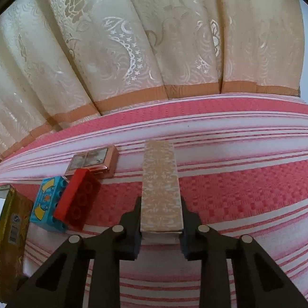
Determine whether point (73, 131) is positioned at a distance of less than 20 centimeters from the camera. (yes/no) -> No
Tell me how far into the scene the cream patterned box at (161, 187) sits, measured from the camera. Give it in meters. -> 0.097 meters.
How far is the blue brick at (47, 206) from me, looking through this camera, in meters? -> 0.123 meters.
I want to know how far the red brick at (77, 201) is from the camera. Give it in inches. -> Roughly 5.1 inches.
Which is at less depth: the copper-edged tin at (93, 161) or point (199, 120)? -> That's the copper-edged tin at (93, 161).
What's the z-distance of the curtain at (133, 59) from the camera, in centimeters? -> The depth is 22.3 centimeters.
